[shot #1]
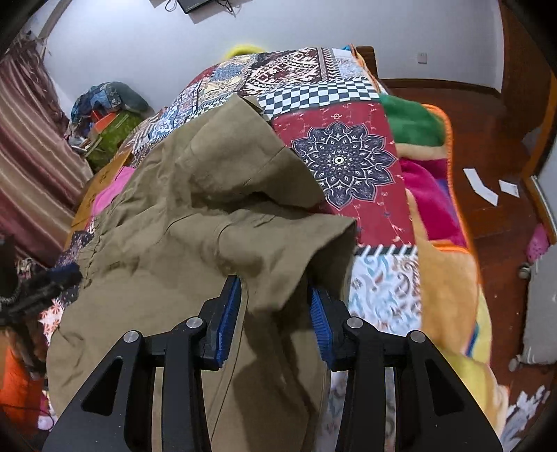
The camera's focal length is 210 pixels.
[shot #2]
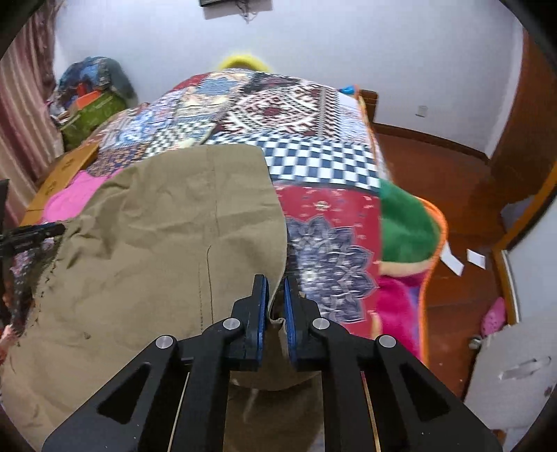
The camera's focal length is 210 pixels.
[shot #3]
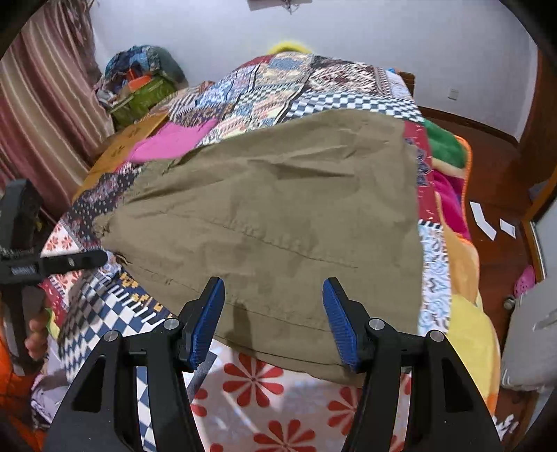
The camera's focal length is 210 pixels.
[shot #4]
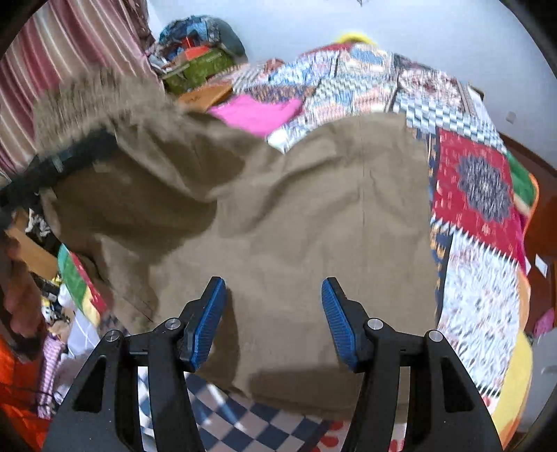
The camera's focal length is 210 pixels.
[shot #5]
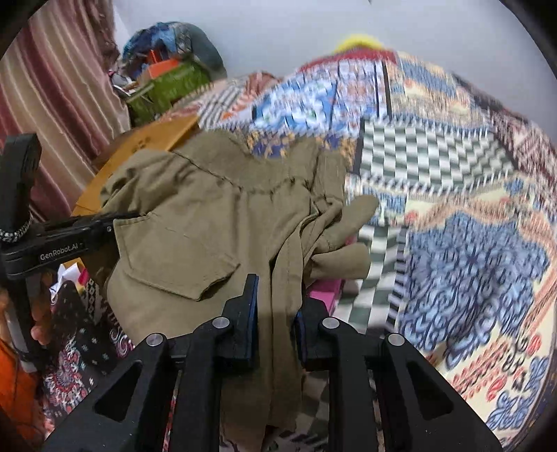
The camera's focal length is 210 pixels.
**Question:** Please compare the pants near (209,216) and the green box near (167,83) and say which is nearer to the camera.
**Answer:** pants

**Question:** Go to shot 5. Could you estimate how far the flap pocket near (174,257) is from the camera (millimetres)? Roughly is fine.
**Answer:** 145

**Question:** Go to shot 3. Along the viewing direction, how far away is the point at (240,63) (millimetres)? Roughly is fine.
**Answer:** 1221

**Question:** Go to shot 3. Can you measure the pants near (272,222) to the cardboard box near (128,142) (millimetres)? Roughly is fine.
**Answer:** 876

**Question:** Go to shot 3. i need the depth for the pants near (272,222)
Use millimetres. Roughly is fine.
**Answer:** 191

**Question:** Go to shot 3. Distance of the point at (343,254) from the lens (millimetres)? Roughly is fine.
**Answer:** 176

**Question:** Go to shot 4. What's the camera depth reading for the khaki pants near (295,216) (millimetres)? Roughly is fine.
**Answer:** 182

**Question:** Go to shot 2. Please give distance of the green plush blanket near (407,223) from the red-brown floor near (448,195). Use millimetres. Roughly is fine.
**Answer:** 1163

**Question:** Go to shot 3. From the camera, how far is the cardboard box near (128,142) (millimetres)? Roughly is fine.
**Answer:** 705

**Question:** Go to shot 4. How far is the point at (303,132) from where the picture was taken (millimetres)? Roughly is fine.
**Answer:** 309

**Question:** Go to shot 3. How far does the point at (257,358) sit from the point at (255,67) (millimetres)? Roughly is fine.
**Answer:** 773

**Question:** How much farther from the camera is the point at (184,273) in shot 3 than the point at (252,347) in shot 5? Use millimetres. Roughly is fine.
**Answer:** 87

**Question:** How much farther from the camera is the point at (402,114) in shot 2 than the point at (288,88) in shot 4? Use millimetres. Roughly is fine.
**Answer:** 658

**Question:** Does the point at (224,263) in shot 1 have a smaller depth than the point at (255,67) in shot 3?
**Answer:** Yes.

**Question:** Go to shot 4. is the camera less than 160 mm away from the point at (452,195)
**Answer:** No.

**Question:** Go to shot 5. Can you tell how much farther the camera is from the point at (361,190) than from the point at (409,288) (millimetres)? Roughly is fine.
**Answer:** 89

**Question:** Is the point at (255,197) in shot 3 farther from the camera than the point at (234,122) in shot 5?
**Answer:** No.

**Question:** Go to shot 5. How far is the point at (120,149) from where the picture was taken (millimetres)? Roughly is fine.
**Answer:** 559

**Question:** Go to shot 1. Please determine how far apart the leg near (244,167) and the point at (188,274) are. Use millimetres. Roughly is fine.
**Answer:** 96

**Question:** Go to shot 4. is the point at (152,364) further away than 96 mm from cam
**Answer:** No.

